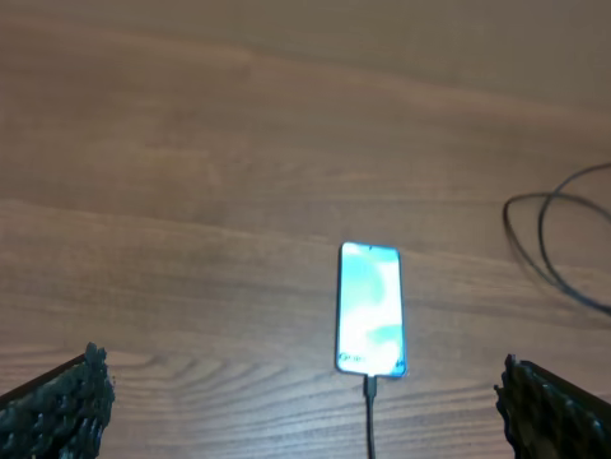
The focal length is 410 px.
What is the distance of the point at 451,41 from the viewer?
0.69 meters

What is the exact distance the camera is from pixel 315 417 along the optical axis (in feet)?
1.33

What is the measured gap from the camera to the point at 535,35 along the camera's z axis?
0.68m

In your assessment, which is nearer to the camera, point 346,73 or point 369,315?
point 369,315

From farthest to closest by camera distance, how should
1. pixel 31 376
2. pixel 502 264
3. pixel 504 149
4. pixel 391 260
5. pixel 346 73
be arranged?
pixel 346 73 → pixel 504 149 → pixel 502 264 → pixel 391 260 → pixel 31 376

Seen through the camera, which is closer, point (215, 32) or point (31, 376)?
point (31, 376)

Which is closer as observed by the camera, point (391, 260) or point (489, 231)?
point (391, 260)

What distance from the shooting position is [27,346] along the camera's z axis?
400 mm

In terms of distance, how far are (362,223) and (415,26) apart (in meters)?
0.37

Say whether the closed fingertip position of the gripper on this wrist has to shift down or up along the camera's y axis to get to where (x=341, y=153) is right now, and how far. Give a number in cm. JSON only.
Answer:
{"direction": "up", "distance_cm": 14.5}

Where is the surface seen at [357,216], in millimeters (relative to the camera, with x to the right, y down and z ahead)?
(69, -18, 550)

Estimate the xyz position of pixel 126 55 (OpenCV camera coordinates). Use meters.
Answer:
(-0.285, -0.277, 0.658)

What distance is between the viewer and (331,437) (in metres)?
0.40

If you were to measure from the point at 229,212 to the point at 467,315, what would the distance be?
1.041 feet

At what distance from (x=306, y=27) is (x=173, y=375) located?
567mm

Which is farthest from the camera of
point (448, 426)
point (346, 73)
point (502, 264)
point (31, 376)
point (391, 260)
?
point (346, 73)

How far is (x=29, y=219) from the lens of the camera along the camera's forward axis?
47.4 cm

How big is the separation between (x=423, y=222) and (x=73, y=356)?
439mm

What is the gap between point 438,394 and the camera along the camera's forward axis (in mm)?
436

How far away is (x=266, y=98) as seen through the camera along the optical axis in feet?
2.14

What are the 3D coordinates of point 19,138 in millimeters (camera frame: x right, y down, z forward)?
(-371, -118, 536)

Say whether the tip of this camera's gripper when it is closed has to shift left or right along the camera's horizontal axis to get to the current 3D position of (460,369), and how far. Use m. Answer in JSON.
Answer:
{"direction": "right", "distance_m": 0.172}

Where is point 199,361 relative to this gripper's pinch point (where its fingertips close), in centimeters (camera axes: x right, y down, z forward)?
(-10.7, 9.9, 32.2)

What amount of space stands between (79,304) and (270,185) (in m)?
0.27

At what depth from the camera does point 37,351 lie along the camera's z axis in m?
0.40

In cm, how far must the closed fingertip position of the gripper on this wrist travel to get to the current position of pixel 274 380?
34.5

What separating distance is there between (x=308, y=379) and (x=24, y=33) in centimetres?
67.9
